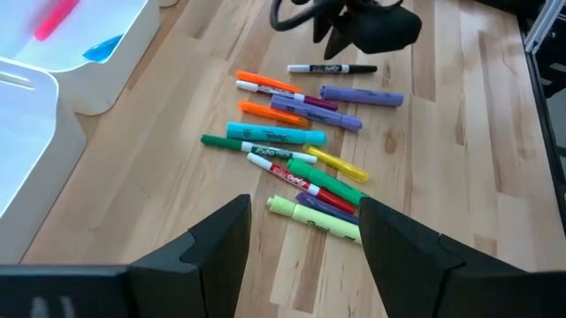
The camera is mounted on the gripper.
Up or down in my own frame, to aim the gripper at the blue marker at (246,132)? It's down in the gripper's frame.
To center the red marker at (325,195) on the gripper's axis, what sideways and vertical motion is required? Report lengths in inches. Move 1.4 inches right and 3.6 inches down.
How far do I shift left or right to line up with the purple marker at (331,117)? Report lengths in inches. 1.9 inches right, approximately.
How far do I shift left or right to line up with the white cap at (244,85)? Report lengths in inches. 2.5 inches left, approximately.
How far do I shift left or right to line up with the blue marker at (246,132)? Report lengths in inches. 2.2 inches left, approximately.
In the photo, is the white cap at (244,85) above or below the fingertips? The white cap at (244,85) appears above the fingertips in the photo.
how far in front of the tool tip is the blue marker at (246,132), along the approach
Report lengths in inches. The blue marker at (246,132): 9.1 inches.
